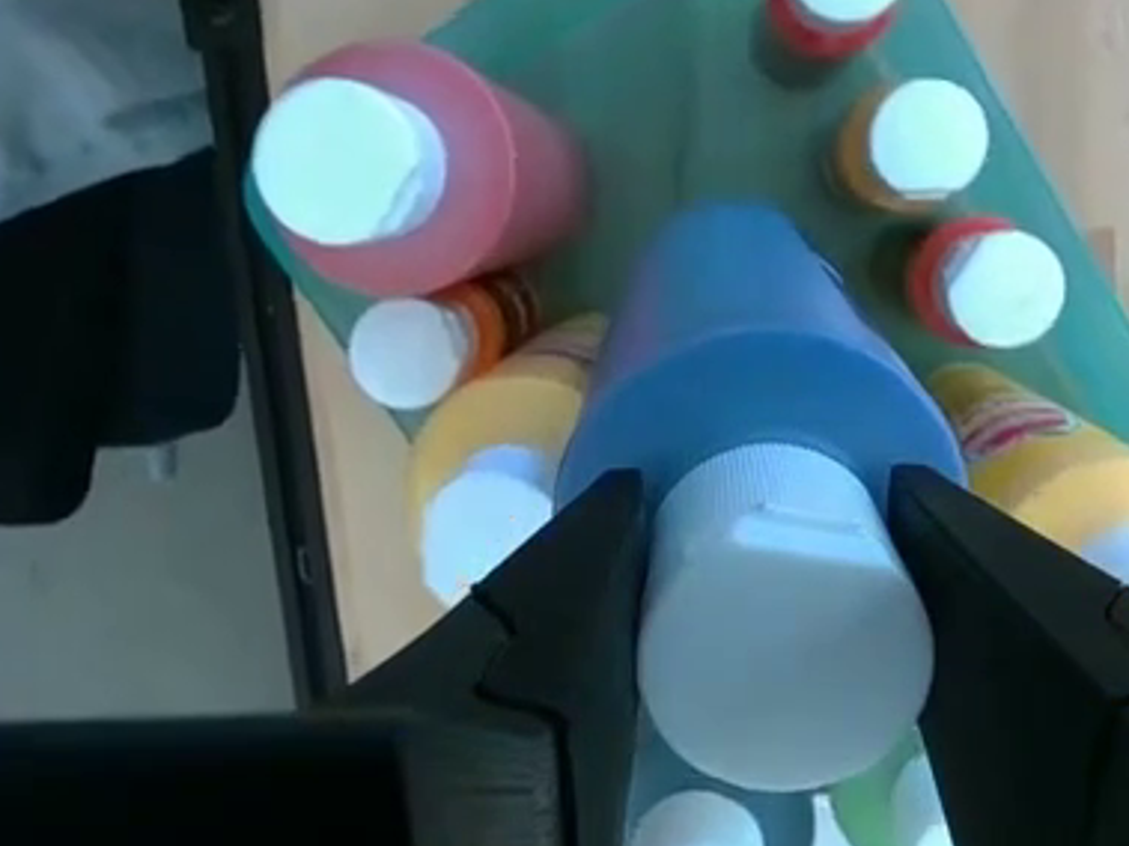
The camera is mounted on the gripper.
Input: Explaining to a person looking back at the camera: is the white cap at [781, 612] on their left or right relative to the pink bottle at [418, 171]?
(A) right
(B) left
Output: (B) left
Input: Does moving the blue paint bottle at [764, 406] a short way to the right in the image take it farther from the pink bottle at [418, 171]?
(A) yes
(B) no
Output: (A) yes
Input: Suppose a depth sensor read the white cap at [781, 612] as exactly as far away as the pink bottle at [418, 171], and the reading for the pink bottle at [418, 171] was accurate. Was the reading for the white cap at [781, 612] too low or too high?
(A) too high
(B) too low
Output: (A) too high
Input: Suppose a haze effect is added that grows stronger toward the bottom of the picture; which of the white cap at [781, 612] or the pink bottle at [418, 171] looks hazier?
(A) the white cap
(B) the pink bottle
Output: (A) the white cap
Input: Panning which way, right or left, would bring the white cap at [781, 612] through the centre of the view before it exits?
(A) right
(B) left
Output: (A) right
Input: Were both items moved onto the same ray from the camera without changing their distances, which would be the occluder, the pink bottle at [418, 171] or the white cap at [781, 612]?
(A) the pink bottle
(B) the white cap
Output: (B) the white cap
